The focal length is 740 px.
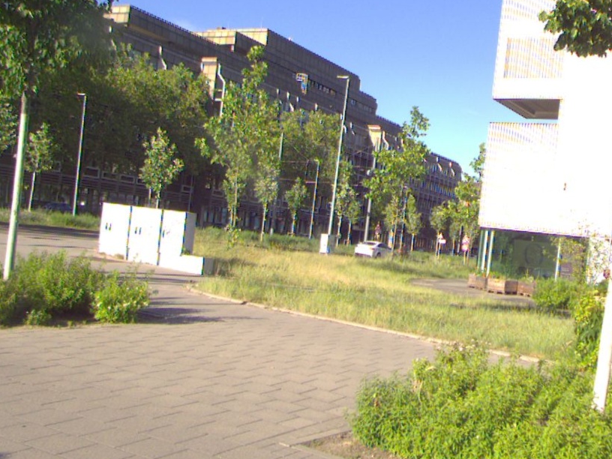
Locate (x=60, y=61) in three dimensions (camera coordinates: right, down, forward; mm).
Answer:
(-2865, -1916, 9387)

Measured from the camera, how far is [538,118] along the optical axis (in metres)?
38.2

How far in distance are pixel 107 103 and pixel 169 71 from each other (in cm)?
875

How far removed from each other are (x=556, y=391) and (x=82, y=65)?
22.4 feet

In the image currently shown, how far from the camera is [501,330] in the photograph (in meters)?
11.9

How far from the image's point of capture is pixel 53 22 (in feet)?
31.3

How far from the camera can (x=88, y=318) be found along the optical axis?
9.29 m

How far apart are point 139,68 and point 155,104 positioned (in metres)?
8.74

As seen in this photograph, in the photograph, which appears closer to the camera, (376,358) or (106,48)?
(376,358)

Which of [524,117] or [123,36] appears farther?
[524,117]

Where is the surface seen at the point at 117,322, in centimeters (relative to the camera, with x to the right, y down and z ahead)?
(-214, 104, 894)

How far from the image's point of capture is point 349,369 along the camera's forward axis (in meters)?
7.50

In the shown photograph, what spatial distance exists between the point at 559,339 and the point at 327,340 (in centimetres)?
354

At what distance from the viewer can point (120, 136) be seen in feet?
234

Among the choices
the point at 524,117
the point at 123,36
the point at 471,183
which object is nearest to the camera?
the point at 123,36

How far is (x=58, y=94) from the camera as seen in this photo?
70861mm

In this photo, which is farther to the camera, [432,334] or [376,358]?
[432,334]

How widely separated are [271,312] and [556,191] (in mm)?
24681

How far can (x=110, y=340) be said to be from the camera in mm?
7942

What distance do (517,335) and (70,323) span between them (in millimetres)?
5974

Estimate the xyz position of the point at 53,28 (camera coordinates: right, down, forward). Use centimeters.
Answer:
(-298, -231, 951)

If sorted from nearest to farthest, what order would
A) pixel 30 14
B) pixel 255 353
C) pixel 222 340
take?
pixel 255 353 → pixel 222 340 → pixel 30 14

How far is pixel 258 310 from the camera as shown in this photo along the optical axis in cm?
1155
